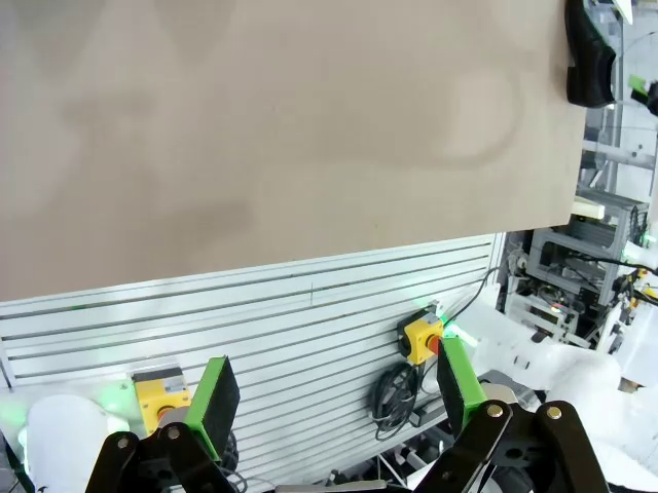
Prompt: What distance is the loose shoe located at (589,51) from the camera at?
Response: Somewhere near 0.515 m.

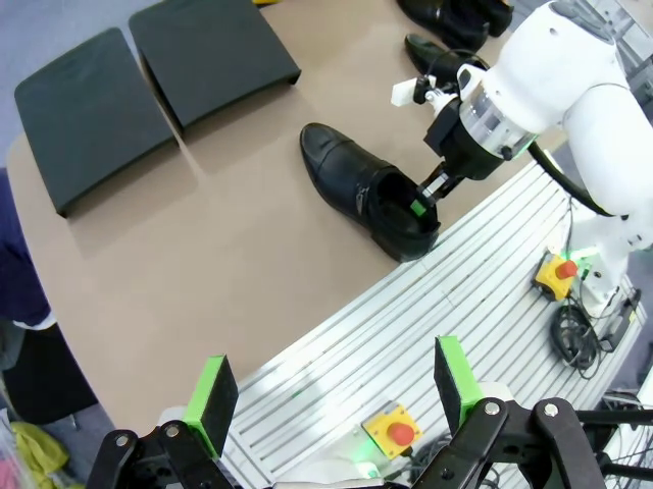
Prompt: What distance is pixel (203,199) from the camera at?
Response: Somewhere near 0.539 m.

